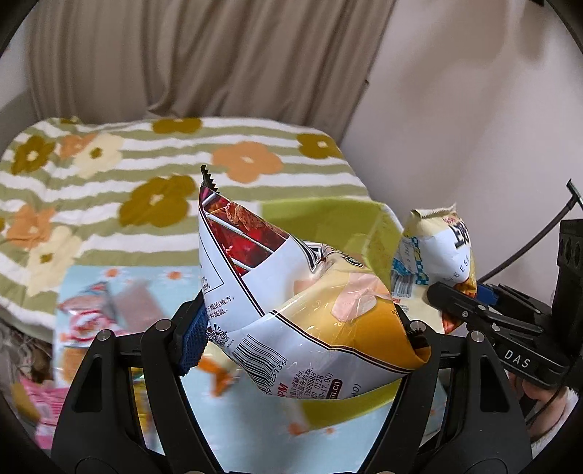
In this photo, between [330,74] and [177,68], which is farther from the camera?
[330,74]

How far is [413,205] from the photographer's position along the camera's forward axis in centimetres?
90.5

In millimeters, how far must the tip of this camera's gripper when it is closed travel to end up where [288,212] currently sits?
232

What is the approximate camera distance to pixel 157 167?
2.484ft

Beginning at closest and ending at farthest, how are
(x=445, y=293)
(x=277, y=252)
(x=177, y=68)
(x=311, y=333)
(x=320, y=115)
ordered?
1. (x=311, y=333)
2. (x=277, y=252)
3. (x=445, y=293)
4. (x=177, y=68)
5. (x=320, y=115)

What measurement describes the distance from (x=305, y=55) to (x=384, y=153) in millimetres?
715

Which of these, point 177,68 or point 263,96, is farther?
point 263,96

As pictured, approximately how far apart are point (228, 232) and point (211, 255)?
1.2 cm

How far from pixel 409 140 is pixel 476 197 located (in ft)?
1.405

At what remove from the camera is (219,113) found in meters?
1.210

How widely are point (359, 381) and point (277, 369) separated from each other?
0.031 metres

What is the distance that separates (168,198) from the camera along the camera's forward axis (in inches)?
26.60

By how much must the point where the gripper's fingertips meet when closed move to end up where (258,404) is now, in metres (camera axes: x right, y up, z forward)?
(-0.049, -0.231, 0.116)

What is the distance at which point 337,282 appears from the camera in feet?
0.268

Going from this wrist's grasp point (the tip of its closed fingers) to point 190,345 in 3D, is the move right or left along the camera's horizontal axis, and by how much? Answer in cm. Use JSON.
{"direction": "left", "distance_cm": 3.9}

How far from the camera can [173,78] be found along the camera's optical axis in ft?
2.876

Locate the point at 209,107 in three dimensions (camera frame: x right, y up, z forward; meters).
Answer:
(-0.501, 0.702, 1.169)

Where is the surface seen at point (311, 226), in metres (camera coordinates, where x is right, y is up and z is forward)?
(0.034, -0.006, 0.400)

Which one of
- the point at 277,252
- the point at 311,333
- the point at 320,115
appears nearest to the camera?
the point at 311,333

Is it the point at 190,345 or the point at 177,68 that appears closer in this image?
the point at 190,345

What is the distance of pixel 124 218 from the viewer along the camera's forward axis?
56.4 centimetres

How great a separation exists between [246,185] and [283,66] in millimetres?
774

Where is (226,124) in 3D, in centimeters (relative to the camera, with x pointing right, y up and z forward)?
(-33.3, 50.4, 102.9)

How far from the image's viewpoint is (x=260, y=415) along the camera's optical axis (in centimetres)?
23.5

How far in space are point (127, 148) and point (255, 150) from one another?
607 millimetres

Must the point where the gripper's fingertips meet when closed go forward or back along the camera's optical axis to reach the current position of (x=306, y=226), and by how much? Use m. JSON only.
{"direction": "forward", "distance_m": 0.263}

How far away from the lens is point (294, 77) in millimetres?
1127
